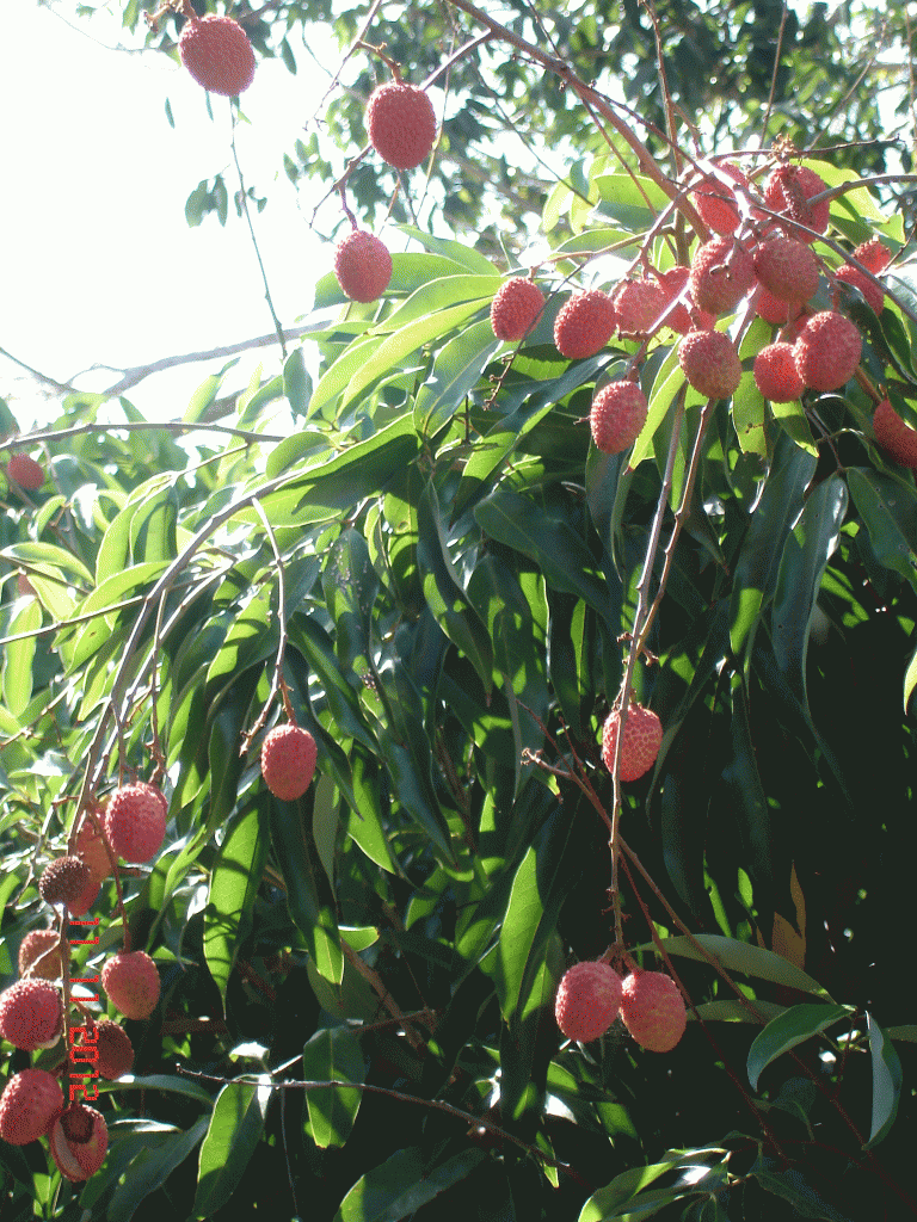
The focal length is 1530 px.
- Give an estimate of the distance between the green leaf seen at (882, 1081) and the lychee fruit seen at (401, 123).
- 48.7 cm
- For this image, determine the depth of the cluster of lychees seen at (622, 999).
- 64.4 cm
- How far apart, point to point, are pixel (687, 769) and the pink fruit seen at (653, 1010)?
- 15.5 cm
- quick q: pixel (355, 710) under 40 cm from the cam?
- No
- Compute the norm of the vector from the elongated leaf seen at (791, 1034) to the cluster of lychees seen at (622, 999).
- 8.1 cm
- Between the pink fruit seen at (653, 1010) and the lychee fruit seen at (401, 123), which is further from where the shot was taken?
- The lychee fruit
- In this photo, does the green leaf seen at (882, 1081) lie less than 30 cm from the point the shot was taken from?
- No
